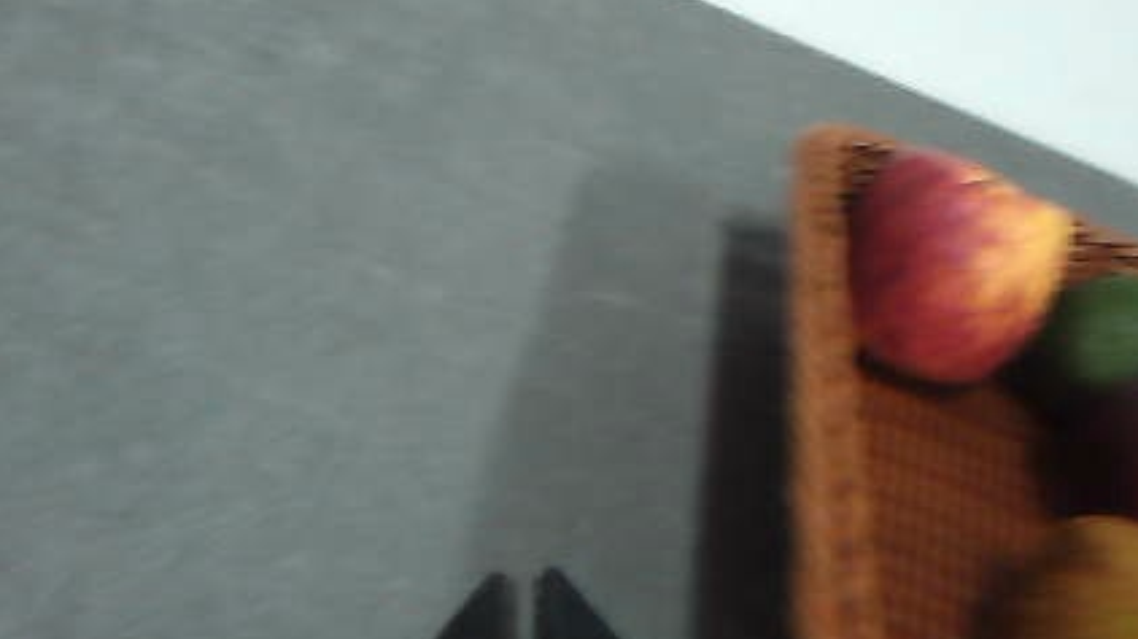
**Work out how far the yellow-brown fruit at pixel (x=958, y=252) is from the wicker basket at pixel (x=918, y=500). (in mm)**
About 78 mm, straight-line.

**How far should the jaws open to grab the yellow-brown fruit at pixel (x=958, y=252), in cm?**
Maybe 6.5 cm.

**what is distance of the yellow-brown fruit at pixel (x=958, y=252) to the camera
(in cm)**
Estimated at 37.8 cm.

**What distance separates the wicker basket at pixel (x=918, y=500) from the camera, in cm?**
I'd say 36.1 cm.

